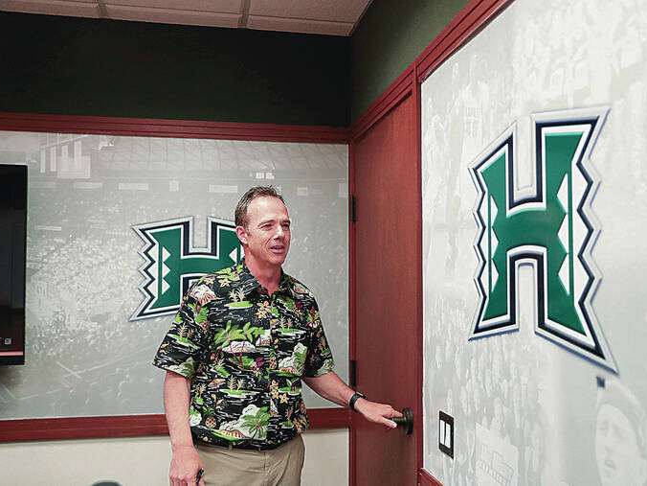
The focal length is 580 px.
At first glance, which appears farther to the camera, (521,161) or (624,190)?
(521,161)

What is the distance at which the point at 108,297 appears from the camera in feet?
9.32

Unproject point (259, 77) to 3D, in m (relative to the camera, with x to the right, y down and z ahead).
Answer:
(-0.33, -0.86, 3.04)

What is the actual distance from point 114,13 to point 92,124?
0.54 m

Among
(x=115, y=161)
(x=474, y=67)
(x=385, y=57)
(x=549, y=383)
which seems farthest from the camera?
(x=115, y=161)

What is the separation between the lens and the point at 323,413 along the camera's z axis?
2957 mm

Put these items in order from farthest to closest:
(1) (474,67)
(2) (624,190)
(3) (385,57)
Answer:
(3) (385,57)
(1) (474,67)
(2) (624,190)

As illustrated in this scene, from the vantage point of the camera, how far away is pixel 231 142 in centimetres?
298

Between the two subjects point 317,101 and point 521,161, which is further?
point 317,101

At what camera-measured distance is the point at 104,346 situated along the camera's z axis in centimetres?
283

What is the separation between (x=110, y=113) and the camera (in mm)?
2889

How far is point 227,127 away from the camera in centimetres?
297

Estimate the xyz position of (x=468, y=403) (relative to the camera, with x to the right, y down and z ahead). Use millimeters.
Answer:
(393, 434, 1577)

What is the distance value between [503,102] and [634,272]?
0.59 metres

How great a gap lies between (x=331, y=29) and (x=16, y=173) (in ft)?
5.49

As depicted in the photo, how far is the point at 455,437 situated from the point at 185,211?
179 cm

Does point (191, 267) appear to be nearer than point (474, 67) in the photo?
No

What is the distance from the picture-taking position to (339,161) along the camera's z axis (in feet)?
10.0

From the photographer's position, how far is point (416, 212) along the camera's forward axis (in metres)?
1.99

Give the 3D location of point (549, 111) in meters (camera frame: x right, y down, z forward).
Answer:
(0.46, -0.27, 1.18)

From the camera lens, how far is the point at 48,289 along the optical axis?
2.79 m

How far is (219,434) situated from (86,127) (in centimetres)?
169

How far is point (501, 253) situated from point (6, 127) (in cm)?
245
